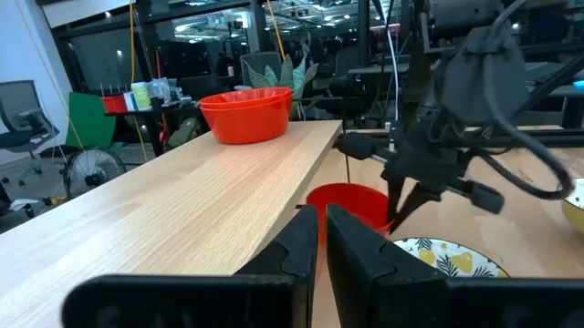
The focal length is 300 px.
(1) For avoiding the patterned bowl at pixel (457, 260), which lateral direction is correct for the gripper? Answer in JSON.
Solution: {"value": "left"}
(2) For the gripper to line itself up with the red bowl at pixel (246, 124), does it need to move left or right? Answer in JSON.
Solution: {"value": "left"}
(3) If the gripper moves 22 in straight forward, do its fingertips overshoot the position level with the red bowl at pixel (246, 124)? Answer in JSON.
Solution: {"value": true}
